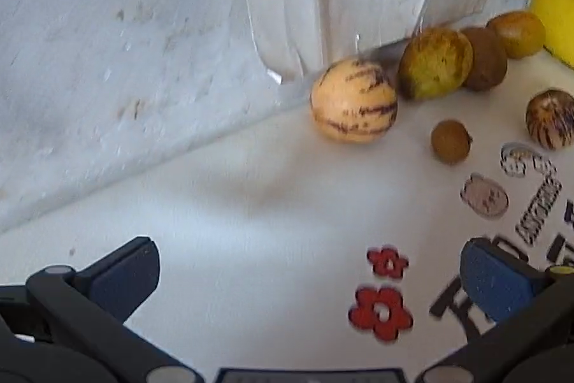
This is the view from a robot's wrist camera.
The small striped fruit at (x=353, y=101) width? approximately 5.2 centimeters
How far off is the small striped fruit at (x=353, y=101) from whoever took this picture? approximately 27.3 centimeters
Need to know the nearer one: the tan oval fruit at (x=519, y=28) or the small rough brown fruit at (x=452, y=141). the small rough brown fruit
